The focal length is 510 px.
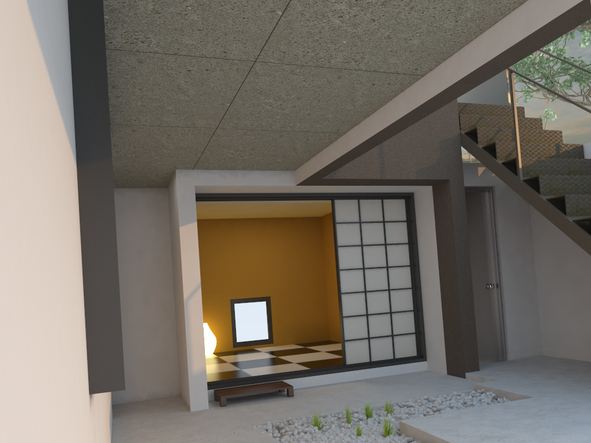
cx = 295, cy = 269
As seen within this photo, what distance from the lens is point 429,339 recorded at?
5.73m

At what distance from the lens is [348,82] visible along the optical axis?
2899 mm

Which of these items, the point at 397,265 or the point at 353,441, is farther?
the point at 397,265

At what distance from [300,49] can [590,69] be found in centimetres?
677

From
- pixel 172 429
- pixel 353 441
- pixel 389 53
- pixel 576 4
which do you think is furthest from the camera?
pixel 172 429

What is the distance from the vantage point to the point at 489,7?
2.19m

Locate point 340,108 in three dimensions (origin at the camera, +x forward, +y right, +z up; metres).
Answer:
(3.31, 0.29, 1.05)

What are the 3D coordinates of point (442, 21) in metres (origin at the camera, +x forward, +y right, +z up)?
(2.29, 0.66, 1.11)

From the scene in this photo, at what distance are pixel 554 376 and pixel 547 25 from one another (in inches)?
140

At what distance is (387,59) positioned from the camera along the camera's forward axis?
2640mm

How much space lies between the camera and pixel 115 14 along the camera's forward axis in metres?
2.05

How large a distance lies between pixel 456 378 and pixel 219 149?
10.7ft

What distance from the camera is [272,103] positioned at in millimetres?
3148

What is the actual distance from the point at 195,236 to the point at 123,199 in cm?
112

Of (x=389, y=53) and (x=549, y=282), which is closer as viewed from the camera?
(x=389, y=53)

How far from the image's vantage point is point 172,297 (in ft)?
17.6

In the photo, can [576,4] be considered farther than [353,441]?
No

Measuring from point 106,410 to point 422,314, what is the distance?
381 centimetres

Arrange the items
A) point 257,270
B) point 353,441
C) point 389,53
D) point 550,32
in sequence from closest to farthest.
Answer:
1. point 550,32
2. point 389,53
3. point 353,441
4. point 257,270

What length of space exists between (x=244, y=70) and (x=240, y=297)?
18.3 ft

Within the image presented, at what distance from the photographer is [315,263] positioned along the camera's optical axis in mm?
8438

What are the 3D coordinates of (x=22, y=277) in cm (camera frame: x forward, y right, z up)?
(57, -30, -1)

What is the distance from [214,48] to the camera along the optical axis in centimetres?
239
